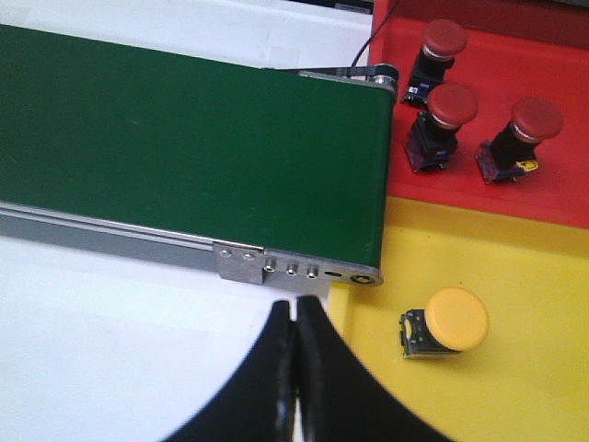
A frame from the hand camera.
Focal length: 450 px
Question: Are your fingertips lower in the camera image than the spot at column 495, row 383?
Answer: no

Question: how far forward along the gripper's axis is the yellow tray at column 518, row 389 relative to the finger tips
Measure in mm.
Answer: 165 mm

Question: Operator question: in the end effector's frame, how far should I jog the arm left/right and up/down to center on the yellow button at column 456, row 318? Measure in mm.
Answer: 94 mm right / 84 mm down

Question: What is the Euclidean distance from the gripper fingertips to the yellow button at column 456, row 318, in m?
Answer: 0.184 m

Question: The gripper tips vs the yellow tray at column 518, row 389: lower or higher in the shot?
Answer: higher

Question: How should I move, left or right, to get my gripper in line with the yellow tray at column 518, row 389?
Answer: right

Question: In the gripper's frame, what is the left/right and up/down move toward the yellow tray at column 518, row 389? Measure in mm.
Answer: 158 mm right / 163 mm down

